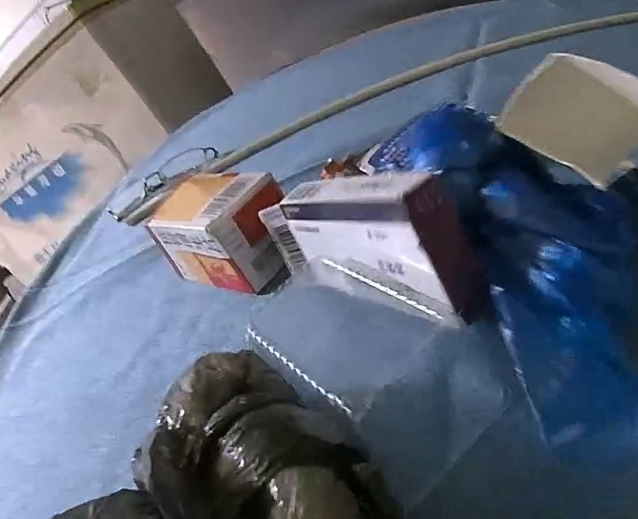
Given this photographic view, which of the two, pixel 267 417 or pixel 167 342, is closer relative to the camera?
pixel 267 417

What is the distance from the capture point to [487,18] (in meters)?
0.416

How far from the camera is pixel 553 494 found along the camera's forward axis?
97 mm

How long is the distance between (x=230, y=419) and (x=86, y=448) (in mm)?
129

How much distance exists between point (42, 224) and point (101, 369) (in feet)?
4.256

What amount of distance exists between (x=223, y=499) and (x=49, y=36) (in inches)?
42.46

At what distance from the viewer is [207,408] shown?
11.1cm

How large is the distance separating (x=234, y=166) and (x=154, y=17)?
2.570 feet

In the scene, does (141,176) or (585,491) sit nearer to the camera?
(585,491)

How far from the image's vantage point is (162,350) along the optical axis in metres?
0.218

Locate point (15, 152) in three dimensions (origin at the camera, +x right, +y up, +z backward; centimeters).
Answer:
(-80.0, 35.0, -110.3)

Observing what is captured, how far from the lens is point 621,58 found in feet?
0.849

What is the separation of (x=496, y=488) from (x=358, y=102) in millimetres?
295

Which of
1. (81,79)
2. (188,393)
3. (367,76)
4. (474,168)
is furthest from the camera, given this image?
(81,79)

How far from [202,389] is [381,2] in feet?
2.244

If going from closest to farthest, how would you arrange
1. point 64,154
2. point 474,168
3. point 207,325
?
1. point 474,168
2. point 207,325
3. point 64,154

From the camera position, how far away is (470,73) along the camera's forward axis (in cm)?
31.2

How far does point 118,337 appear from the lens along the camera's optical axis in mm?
248

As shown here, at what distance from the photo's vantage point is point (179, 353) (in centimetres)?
20.8

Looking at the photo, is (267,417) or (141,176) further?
(141,176)

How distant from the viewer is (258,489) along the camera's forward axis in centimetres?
8.9

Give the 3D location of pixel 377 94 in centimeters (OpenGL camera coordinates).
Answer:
(4.3, 12.5, -34.1)

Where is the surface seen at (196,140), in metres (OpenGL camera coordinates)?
(-0.118, 0.125, -0.463)
